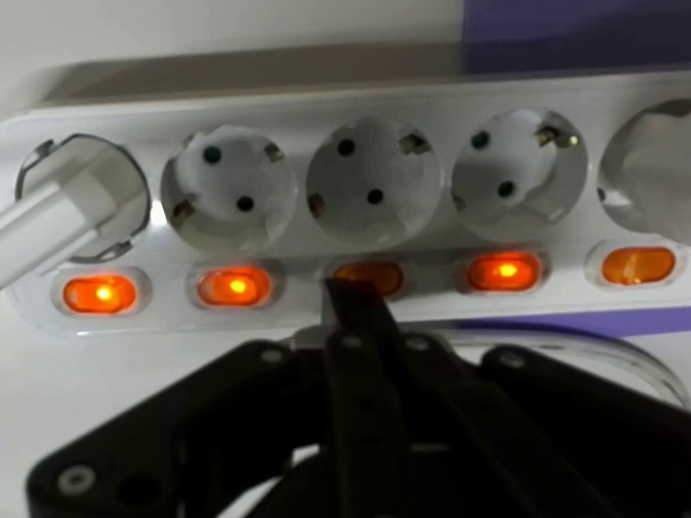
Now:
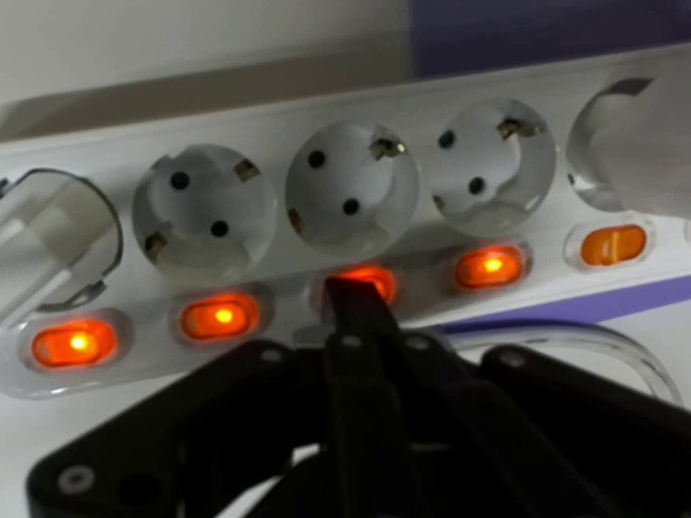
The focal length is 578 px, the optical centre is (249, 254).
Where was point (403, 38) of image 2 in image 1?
[454, 31]
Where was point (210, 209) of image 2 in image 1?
[238, 185]
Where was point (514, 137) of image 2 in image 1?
[550, 145]
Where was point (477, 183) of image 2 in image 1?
[507, 186]
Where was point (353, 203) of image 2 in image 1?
[377, 193]
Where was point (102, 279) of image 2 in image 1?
[130, 239]
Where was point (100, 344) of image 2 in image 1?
[122, 297]
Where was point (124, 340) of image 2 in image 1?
[144, 296]
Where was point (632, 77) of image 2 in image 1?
[682, 98]
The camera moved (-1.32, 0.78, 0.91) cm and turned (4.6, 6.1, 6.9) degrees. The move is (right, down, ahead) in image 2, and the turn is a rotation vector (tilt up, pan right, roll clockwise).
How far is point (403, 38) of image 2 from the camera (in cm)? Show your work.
Same point in image 1: (454, 31)
Lens distortion: small
Without the rotation = (454, 31) rotated by (-4.6, -6.1, -6.9) degrees = (359, 70)
Parallax in x = 359 - 403 = -44 px
Pixels from centre = 359 - 249 = 110 px
Depth = (focal length * move right - pixels from centre * move ahead) / parallax = (578 * (-1.32) - 110 * 0.91) / (-44) = (-762.96 - 100.1) / (-44) = -863.06 / (-44) = 19.6 cm
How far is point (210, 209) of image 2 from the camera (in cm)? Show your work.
Same point in image 1: (238, 185)
Lens distortion: small
Without the rotation = (238, 185) rotated by (-4.6, -6.1, -6.9) degrees = (171, 237)
Parallax in x = 171 - 210 = -39 px
Pixels from centre = 171 - 249 = -78 px
Depth = (focal length * move right - pixels from centre * move ahead) / parallax = (578 * (-1.32) - (-78) * 0.91) / (-39) = (-762.96 - (-70.98)) / (-39) = -691.98 / (-39) = 17.7 cm
